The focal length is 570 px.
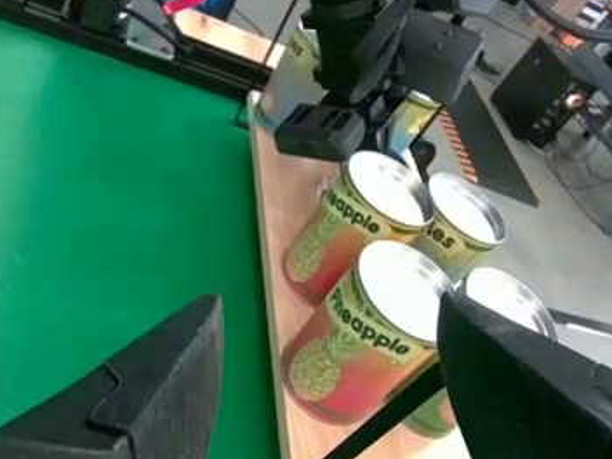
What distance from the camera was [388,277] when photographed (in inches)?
12.05

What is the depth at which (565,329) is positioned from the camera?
2048mm

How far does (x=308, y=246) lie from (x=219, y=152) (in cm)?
21.1

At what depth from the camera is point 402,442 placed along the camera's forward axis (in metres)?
0.356

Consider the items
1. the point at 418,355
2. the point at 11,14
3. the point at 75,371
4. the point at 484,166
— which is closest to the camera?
the point at 418,355

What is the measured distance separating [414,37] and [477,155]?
2531 millimetres

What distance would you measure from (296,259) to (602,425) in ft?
1.091

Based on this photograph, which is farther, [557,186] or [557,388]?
[557,186]

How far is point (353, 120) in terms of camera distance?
14.88 inches

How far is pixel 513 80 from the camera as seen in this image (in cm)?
334.8

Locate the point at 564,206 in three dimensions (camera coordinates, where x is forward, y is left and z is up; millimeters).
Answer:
(2835, -1276, 116)

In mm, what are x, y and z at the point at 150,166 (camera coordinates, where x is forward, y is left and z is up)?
(490, 135, 55)

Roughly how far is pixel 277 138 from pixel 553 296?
2.049 metres

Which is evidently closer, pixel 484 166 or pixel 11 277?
pixel 11 277

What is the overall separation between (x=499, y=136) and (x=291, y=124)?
2.965 metres

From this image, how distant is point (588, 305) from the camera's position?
225.2 centimetres

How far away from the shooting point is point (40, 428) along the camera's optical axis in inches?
2.33

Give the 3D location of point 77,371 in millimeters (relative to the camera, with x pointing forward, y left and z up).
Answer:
(332, 136, -84)

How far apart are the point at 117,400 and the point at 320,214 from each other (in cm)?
30.9

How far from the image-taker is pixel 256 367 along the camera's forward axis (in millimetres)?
394

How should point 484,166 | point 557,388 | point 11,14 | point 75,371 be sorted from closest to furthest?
point 557,388 < point 75,371 < point 11,14 < point 484,166

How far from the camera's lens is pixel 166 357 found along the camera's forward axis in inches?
3.05

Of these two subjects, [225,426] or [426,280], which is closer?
[426,280]
